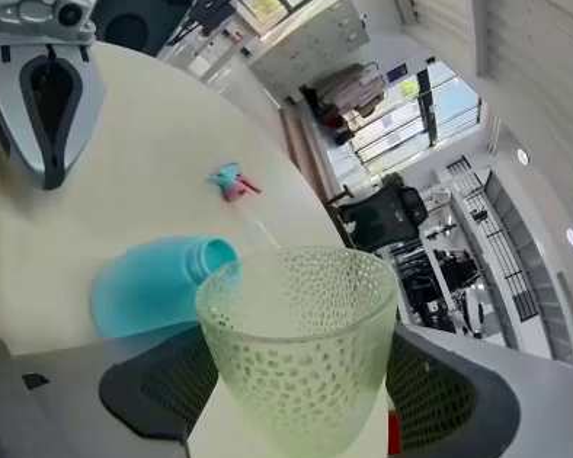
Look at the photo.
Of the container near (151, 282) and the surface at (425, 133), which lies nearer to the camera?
The container near (151, 282).
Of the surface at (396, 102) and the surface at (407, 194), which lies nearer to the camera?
The surface at (407, 194).
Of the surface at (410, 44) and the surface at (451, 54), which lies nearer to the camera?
The surface at (451, 54).
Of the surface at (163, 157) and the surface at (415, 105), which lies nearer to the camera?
The surface at (163, 157).
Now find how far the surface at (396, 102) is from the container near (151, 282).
About 607 centimeters.
